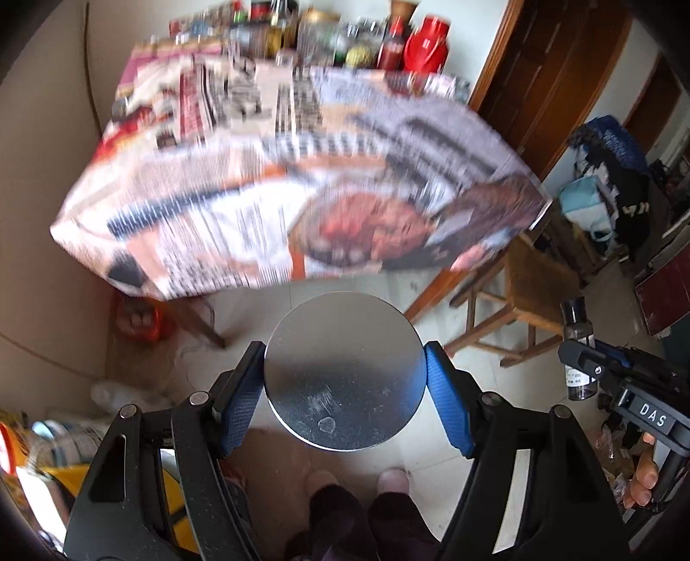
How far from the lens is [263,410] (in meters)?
0.77

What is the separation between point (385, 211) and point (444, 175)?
0.294 feet

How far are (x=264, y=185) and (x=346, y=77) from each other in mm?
414

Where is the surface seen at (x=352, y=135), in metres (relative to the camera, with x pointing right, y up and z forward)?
(0.009, 0.191, 0.318)

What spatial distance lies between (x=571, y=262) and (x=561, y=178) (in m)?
0.56

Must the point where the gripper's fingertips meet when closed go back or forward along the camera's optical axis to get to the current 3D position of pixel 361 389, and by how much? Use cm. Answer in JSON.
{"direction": "back", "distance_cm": 3.8}

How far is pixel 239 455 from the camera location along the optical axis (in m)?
0.67

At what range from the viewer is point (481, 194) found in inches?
12.69

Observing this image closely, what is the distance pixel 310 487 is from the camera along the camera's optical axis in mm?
646

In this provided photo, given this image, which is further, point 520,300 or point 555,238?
point 555,238

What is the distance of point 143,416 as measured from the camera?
0.06 m

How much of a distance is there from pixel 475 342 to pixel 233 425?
934 millimetres

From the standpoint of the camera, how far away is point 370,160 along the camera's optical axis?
29.3 cm

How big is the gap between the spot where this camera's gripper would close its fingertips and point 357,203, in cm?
21.8

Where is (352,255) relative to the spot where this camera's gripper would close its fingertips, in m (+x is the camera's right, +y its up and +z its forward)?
(0.012, 0.070, 0.278)

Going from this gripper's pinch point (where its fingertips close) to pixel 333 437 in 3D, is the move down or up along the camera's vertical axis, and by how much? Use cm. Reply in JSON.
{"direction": "down", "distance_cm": 2.3}

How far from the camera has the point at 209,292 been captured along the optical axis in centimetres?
92.8

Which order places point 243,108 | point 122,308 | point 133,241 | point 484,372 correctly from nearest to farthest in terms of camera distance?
point 133,241 → point 243,108 → point 122,308 → point 484,372

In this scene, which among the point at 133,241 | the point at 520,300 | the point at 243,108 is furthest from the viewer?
the point at 520,300

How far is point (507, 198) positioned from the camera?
0.33m

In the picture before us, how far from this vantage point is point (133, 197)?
0.23 metres

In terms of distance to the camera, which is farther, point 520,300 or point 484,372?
point 484,372

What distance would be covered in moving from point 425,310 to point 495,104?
1714 millimetres

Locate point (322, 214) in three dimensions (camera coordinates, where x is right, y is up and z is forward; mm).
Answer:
(-28, 77, 317)

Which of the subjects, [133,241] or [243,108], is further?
[243,108]

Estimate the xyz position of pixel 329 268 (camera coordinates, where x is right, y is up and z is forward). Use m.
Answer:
(-0.026, 0.016, 0.433)

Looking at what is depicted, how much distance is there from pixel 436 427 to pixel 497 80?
2151mm
